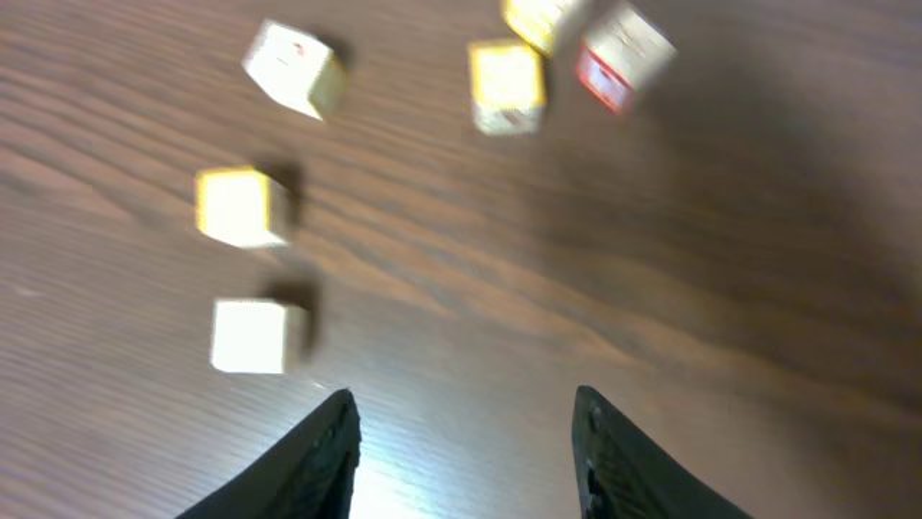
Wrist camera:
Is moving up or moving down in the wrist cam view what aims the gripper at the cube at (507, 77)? Up.
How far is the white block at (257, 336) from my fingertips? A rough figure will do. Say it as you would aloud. Fifteen centimetres.
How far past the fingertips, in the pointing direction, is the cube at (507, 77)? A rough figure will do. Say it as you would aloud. Seventeen centimetres.
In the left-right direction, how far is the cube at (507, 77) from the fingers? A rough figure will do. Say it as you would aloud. Right by two centimetres.
